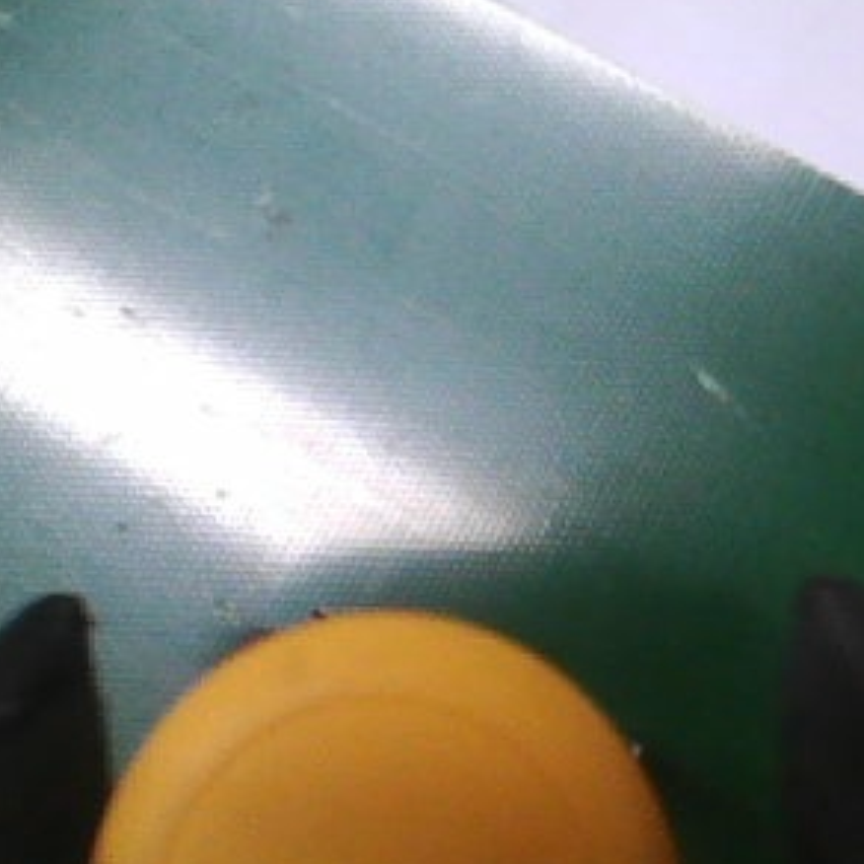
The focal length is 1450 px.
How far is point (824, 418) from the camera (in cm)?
17.2
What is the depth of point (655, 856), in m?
0.097
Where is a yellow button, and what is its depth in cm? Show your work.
Position in the image: (380, 838)
Edge pixels: (105, 829), (667, 829)
Size in pixels = 667 - 105 = 562 px
True size ≈ 3.7 cm
Depth = focal length · true size / size in pixels = 1450 · 3.7 / 562 = 9.5 cm
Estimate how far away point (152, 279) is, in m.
0.177
